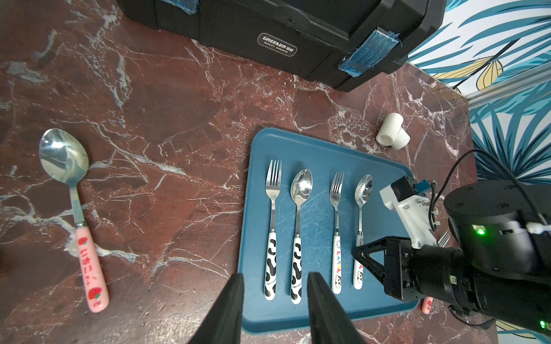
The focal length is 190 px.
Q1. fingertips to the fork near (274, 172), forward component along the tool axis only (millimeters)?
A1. Still 200 mm.

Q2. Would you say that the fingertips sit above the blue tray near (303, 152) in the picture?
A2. No.

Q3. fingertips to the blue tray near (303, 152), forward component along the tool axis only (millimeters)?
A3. Still 246 mm.

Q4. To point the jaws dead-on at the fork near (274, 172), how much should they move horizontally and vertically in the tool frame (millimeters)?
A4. To center the fork near (274, 172) on the tool axis, the gripper moves 1 mm to the left and 47 mm down.

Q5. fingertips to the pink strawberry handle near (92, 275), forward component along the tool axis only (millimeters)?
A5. Still 67 mm.

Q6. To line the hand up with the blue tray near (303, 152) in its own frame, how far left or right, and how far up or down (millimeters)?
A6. In the tool frame, pointing the fingers straight at the blue tray near (303, 152) calls for a shift of 48 mm to the right and 34 mm down.

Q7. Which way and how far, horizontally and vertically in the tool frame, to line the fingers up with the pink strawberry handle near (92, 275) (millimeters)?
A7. It's 184 mm to the left and 87 mm down in the gripper's frame.

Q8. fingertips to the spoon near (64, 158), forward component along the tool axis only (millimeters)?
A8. Still 117 mm.

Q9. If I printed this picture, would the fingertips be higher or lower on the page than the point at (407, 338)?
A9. In the picture, the fingertips appear higher than the point at (407, 338).

